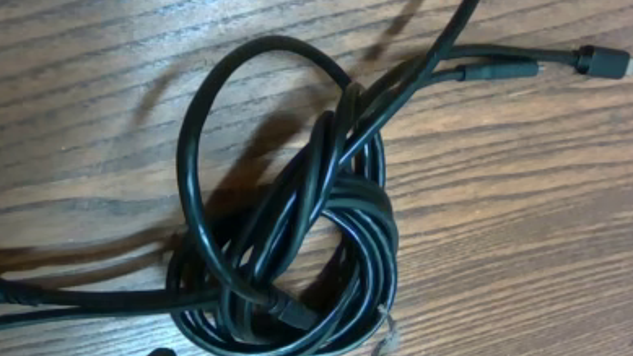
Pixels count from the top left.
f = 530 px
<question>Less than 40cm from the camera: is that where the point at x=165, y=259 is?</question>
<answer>Yes.</answer>
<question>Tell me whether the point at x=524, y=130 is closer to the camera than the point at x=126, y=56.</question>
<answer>No.</answer>
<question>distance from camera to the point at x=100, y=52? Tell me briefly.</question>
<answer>Estimated at 15.9cm.</answer>
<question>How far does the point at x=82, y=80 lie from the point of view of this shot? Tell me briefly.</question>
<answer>16.0cm from the camera.</answer>
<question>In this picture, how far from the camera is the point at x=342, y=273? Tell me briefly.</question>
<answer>That's 20.8cm.</answer>
